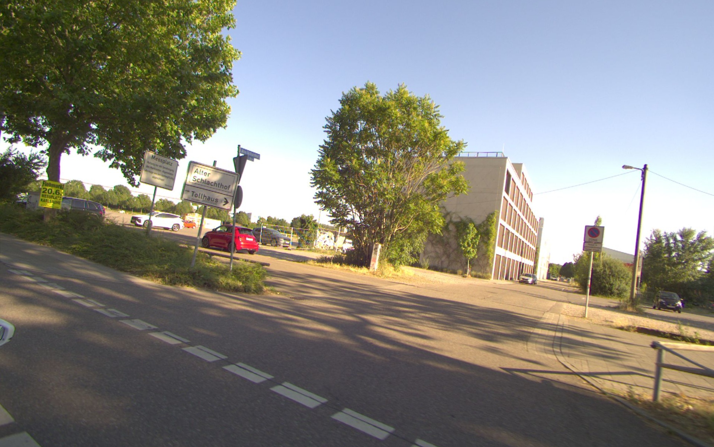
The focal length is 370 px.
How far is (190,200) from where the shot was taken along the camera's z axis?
9243mm

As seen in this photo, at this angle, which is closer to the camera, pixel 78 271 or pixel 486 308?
pixel 78 271

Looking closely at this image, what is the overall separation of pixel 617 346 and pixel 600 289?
41246 mm

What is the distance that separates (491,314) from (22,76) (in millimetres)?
15660

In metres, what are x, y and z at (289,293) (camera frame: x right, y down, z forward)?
(-2.00, 1.65, 10.55)

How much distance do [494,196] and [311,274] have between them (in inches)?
1362

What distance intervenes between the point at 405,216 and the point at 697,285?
4653 centimetres

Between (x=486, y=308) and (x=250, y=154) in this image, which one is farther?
(x=486, y=308)

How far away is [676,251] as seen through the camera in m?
47.2

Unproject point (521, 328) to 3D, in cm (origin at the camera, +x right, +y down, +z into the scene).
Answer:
(421, 236, 950)

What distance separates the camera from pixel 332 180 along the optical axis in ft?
60.6

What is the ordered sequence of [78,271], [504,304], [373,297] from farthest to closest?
[504,304] → [373,297] → [78,271]

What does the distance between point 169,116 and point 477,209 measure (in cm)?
3945

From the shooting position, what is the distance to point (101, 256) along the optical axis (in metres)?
9.91

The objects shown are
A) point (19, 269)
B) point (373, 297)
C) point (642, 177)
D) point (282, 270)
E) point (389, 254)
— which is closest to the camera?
point (19, 269)

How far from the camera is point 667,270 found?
46720 millimetres

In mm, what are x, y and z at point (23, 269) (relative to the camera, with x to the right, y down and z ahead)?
(-6831, 716, 7487)

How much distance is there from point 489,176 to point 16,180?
43.3m

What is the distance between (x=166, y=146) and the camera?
1386cm

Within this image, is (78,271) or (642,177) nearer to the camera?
(78,271)

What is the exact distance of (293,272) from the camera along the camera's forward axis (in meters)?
16.1

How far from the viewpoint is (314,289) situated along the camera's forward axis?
11979 millimetres

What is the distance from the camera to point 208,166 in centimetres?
965
